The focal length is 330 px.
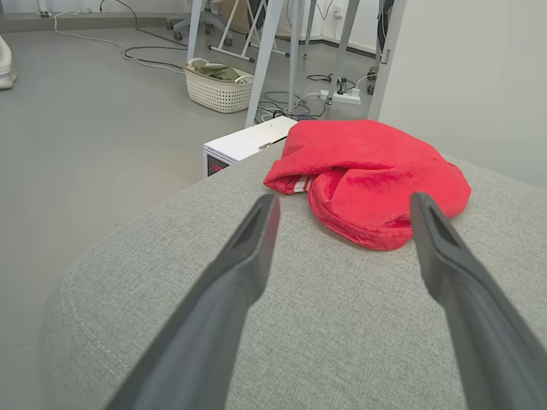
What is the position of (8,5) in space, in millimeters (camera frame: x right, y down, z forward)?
(-1742, -1318, 2281)

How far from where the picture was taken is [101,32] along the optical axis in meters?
2.782

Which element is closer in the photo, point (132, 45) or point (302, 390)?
point (302, 390)

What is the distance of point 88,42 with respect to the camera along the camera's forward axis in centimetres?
248.6

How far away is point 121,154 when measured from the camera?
1.205 meters

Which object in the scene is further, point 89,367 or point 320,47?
point 320,47

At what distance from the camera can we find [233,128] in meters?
1.425

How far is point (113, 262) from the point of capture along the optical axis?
0.322 meters

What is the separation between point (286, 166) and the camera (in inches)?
14.14

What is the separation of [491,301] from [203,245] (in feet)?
0.917

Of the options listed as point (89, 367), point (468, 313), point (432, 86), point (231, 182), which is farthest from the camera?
point (432, 86)

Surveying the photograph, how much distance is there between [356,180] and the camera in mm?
321

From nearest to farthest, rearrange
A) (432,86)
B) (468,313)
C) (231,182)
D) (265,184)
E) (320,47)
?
(468,313)
(265,184)
(231,182)
(432,86)
(320,47)

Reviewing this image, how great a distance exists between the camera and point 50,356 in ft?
0.968

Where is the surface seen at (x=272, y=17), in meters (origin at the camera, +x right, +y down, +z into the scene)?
(-0.005, -0.625, 1.057)

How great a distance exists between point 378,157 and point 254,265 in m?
0.293

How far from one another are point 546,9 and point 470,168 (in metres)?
0.358

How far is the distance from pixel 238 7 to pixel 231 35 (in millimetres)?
218

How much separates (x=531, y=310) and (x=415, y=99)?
0.608 m

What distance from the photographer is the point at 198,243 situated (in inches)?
12.69

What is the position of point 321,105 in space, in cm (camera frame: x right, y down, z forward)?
(25.6, -54.4, 173.9)

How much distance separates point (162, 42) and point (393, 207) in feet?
8.971

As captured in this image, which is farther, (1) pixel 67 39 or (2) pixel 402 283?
(1) pixel 67 39
